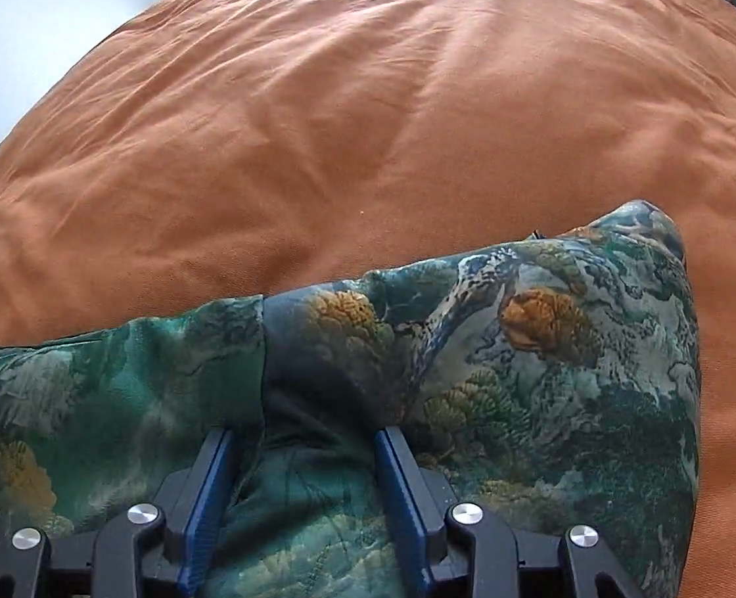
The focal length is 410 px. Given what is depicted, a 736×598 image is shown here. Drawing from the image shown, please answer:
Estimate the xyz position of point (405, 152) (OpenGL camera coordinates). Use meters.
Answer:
(0.021, 0.076, -0.199)

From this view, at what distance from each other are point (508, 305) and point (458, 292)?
15mm

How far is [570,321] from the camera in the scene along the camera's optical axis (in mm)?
108

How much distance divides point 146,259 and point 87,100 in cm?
30.8

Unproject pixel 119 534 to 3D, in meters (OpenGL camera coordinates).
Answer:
(-0.046, -0.045, -0.056)

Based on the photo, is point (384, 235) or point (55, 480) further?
point (384, 235)

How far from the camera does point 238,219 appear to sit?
0.622 ft

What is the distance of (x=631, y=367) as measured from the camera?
0.321 feet

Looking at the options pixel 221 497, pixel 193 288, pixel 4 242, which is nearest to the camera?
pixel 221 497

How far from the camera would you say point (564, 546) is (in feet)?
0.212

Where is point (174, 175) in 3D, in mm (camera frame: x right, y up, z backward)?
(-110, 74, -209)

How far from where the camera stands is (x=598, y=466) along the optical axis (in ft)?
0.306

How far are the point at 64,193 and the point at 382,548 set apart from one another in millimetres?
291

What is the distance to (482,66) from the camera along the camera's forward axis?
9.32 inches

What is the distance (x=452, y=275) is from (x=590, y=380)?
0.167 feet

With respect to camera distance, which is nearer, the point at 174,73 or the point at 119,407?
the point at 119,407

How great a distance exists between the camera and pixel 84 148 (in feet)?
0.860

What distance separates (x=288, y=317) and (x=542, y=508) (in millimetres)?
88

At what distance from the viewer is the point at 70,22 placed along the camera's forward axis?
0.992m

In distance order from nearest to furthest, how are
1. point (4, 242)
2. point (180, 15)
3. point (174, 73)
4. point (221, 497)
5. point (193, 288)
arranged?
1. point (221, 497)
2. point (193, 288)
3. point (4, 242)
4. point (174, 73)
5. point (180, 15)

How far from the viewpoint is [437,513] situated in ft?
0.243

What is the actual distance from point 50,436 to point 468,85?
0.276 m

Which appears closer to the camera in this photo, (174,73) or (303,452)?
(303,452)
